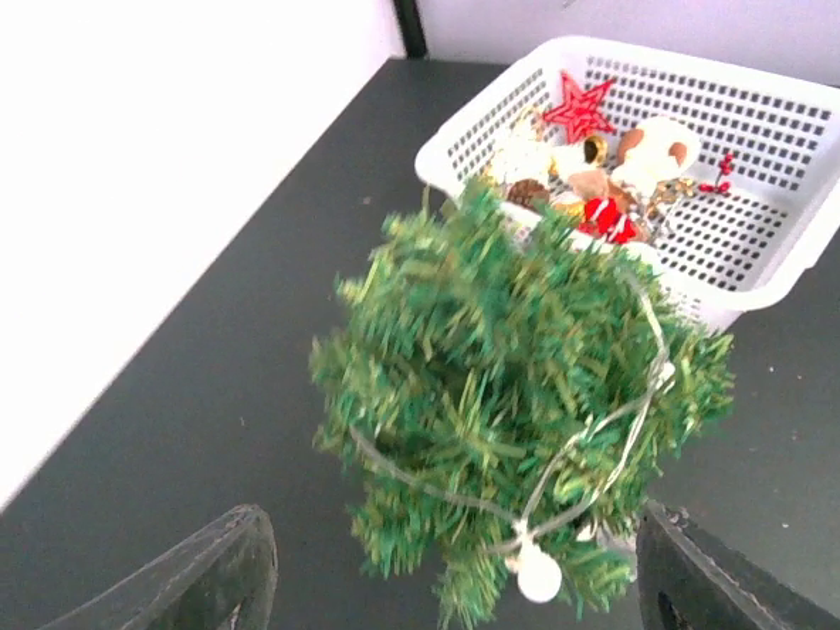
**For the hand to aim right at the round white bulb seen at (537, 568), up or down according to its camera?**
down

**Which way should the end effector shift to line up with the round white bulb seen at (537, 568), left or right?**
right

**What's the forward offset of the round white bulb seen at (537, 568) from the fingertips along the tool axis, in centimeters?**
7.6 centimeters

